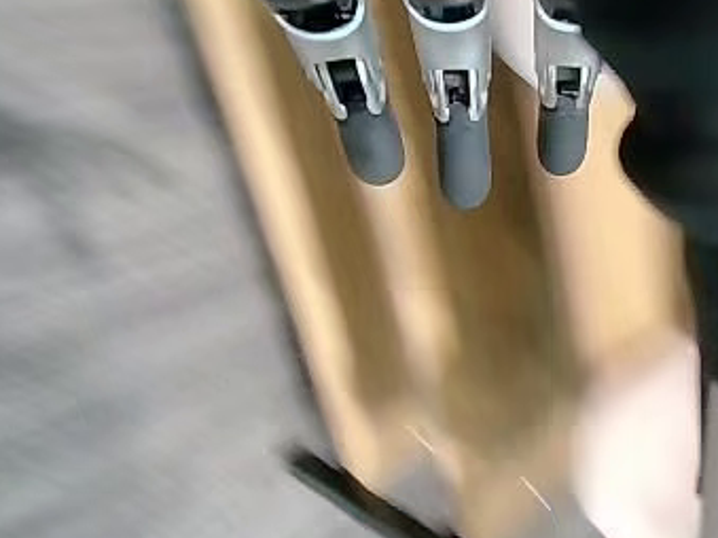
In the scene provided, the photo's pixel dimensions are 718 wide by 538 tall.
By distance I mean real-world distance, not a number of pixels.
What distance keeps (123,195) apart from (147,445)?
22.5 cm

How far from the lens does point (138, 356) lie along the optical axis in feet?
2.047

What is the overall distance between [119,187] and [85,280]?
3.27 inches

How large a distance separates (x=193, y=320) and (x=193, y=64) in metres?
0.232

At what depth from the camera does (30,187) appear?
0.575 meters

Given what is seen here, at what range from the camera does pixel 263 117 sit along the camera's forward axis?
577mm

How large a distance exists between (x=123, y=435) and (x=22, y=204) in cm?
21.1

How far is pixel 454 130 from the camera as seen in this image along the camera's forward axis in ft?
0.539

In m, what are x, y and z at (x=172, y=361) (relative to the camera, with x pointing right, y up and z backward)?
(-0.164, -0.085, -0.638)

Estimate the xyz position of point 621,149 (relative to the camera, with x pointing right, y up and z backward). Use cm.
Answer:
(2.8, 1.3, -6.4)

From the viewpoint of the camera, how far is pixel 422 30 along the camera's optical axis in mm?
139

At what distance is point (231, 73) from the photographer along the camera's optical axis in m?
0.579

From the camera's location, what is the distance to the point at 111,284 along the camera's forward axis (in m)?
0.608

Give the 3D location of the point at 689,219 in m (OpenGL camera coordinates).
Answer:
(0.032, 0.005, -0.057)

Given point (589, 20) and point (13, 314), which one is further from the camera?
point (13, 314)

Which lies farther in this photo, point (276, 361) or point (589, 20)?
point (276, 361)

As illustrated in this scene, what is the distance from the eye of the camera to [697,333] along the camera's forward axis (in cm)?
6.7

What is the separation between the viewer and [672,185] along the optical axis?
5.6 cm

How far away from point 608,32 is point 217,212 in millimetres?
607

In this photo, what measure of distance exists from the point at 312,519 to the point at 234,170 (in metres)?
0.384
